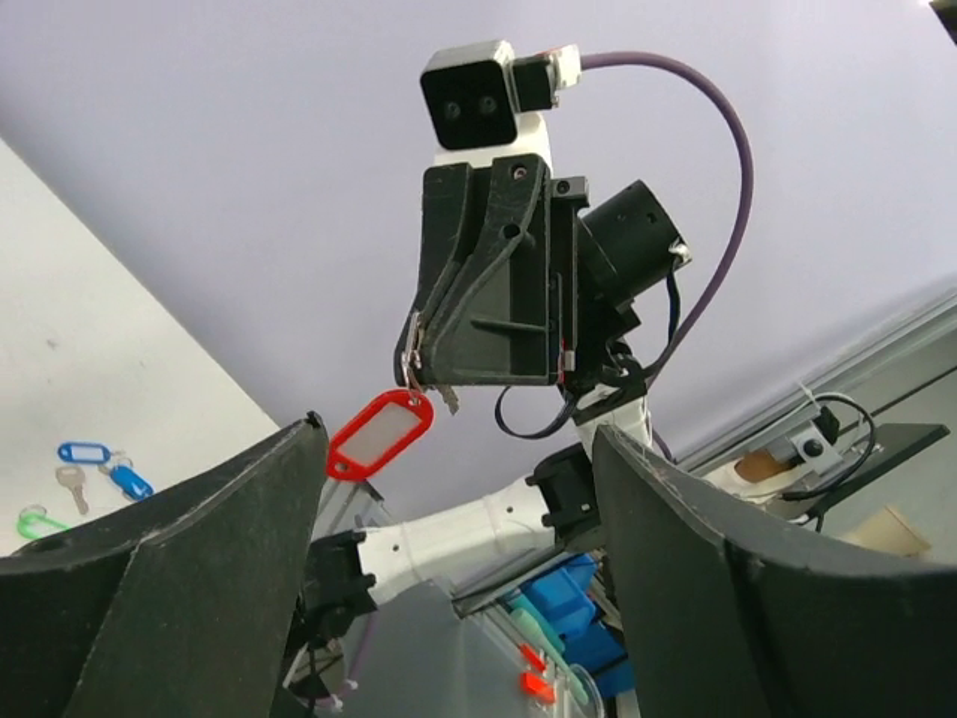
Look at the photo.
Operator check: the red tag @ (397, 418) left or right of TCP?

left

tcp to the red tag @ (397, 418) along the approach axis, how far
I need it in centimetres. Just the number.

2.6

